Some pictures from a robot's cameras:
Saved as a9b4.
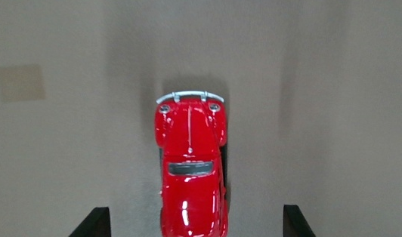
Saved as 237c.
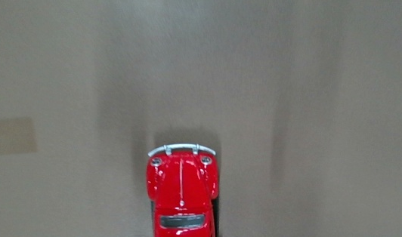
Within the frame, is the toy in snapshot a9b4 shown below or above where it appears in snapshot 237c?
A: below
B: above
B
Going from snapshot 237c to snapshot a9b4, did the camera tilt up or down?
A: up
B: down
B
